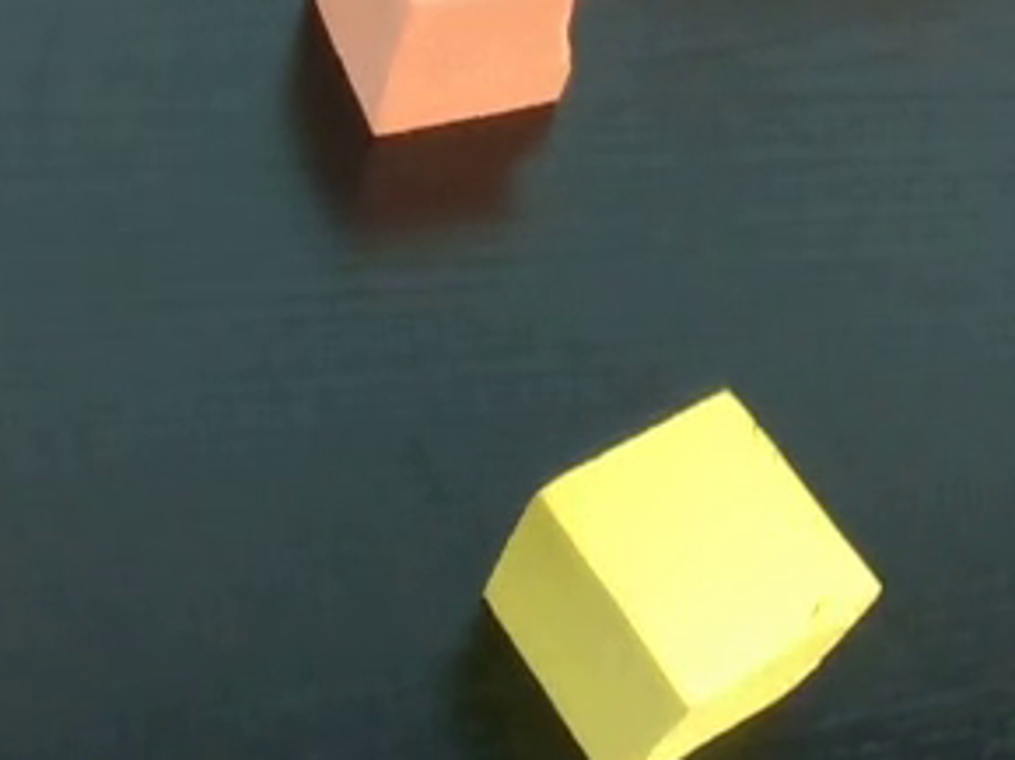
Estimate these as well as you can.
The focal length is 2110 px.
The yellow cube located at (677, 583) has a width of 4.9 cm.
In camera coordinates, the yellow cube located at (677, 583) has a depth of 29.2 cm.
